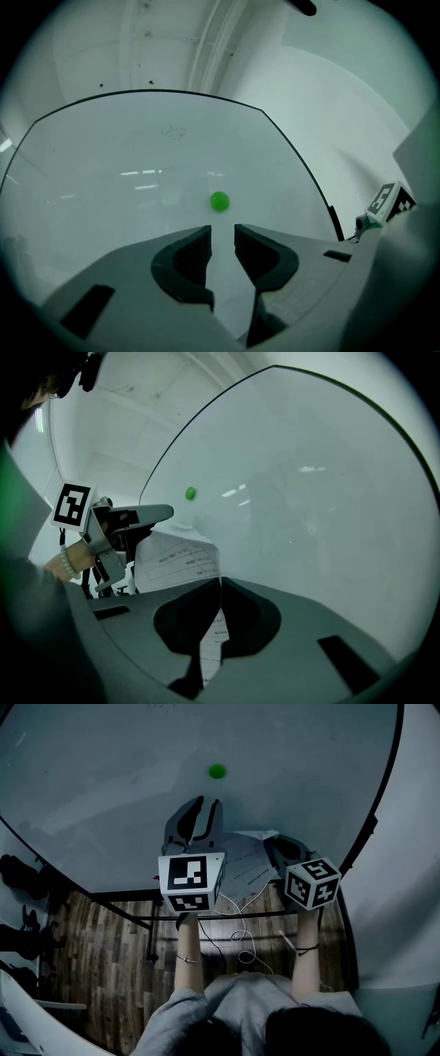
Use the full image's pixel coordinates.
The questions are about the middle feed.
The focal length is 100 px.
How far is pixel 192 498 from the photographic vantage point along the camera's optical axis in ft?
0.702

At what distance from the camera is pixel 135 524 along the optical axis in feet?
0.417

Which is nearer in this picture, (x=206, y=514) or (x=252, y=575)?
(x=252, y=575)

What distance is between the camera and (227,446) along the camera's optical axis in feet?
0.558

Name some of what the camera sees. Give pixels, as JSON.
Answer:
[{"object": "paper", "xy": [176, 562]}]

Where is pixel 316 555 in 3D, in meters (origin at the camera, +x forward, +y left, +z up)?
(0.078, -0.092, -0.027)

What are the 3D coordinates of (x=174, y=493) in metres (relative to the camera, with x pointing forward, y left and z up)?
(0.278, 0.133, 0.095)

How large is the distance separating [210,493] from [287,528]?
135 millimetres

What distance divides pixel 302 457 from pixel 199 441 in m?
0.276

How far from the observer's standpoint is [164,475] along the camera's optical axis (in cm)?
37.9

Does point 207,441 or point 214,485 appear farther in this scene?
point 207,441

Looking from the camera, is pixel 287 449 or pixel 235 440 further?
pixel 235 440

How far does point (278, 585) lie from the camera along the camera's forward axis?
9.5 centimetres

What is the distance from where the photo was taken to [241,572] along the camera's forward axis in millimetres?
125

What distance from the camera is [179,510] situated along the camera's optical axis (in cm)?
24.6

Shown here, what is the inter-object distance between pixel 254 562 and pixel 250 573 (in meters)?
0.015

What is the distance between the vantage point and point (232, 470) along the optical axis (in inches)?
6.16

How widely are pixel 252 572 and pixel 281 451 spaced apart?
0.523 ft
